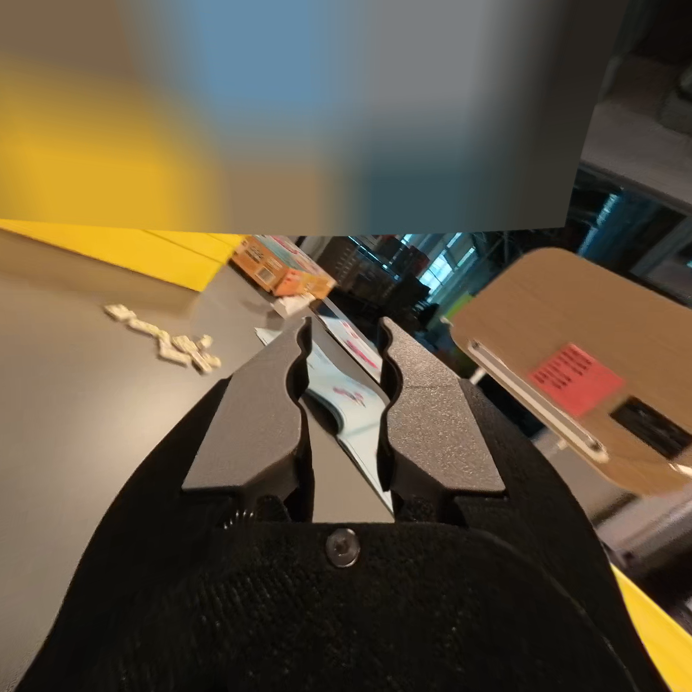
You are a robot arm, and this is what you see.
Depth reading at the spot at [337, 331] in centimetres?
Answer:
I'd say 62.1 cm.
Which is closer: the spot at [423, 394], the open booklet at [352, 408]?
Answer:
The spot at [423, 394] is closer.
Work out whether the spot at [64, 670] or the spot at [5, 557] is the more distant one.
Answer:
Looks like the spot at [5, 557].
